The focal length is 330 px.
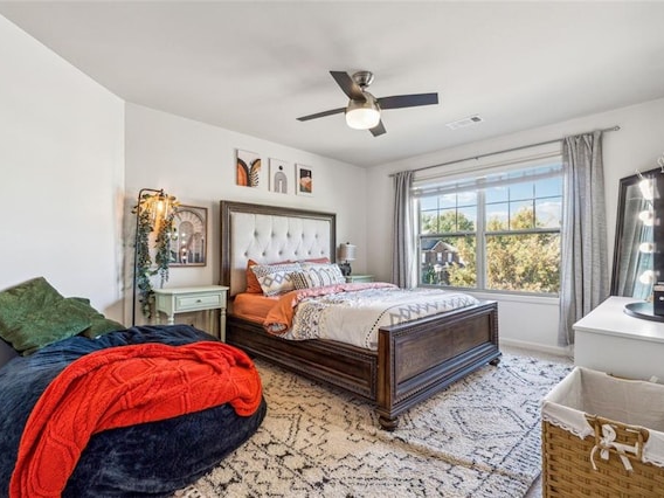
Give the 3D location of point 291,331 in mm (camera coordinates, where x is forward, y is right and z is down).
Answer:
(2876, -352, 724)

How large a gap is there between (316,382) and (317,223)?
2.47 m

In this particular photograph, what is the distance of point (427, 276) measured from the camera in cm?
508

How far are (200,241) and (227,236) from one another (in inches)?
11.8

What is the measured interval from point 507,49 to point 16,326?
373 cm

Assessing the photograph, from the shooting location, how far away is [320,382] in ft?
8.88

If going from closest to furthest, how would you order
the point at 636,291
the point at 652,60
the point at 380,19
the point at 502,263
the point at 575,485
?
the point at 575,485
the point at 380,19
the point at 652,60
the point at 636,291
the point at 502,263

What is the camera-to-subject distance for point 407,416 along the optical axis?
7.70 feet

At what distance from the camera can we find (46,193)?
241 centimetres

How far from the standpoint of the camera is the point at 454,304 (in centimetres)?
295

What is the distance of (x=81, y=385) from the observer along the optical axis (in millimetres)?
1439

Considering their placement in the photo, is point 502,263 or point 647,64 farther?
point 502,263

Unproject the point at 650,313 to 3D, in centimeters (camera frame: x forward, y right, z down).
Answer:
(184, 180, 37)

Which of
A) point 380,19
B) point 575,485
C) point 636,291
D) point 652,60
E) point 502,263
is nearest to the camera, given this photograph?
point 575,485

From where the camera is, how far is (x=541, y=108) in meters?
3.40

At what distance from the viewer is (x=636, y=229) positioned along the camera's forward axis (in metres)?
3.22

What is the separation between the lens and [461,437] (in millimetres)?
2051

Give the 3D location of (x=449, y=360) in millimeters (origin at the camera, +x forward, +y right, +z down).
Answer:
(2769, 996, 945)

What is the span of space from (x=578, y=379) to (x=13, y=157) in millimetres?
3550

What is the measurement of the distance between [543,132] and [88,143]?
4743 millimetres

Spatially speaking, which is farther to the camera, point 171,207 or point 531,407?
point 171,207

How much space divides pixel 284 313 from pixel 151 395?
1490mm
